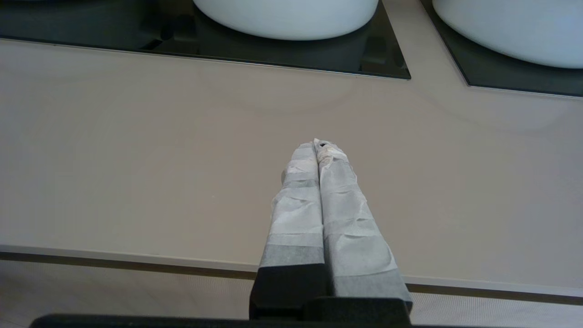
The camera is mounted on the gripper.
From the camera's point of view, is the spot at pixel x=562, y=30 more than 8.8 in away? yes
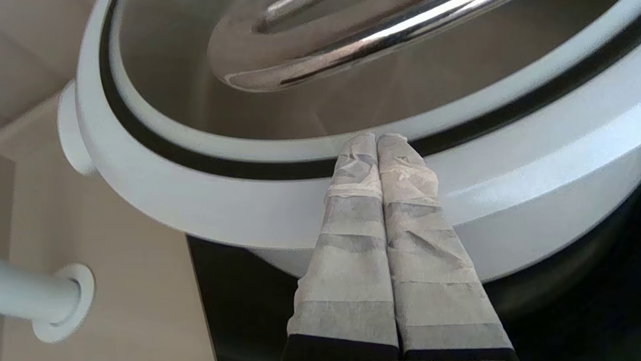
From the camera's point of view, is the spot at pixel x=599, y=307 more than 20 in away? no
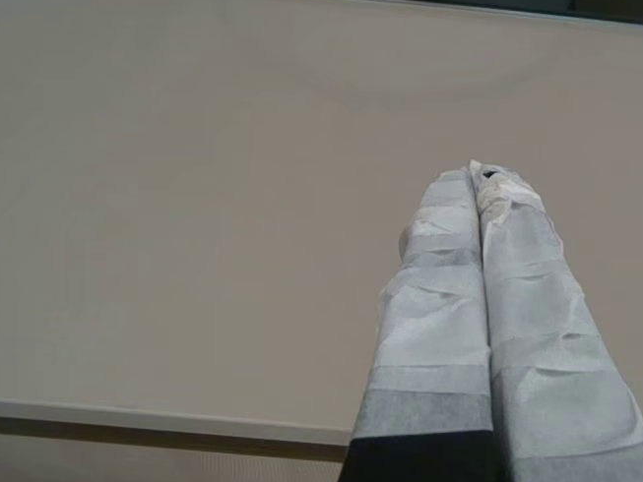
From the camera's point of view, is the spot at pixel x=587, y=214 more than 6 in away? yes
